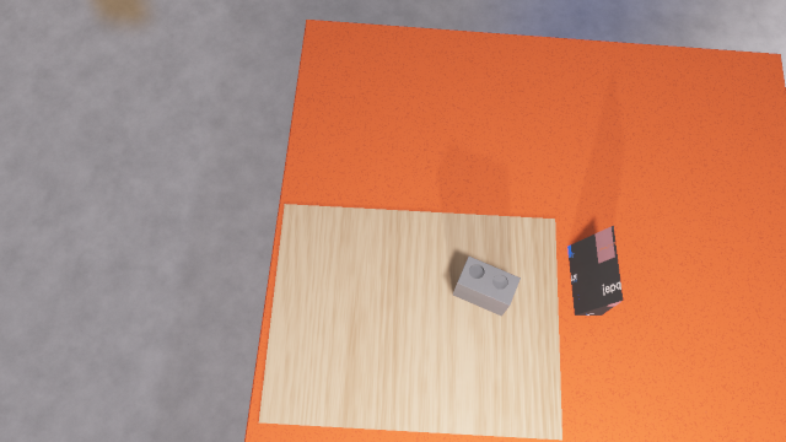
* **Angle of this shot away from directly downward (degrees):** 20
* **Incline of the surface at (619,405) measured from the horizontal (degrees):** 0
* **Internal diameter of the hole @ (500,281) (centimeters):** 1.9
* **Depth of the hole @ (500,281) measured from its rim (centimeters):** 0.4
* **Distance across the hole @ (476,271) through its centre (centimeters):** 1.9
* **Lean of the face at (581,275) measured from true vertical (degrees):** 23
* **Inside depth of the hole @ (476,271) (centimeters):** 0.6
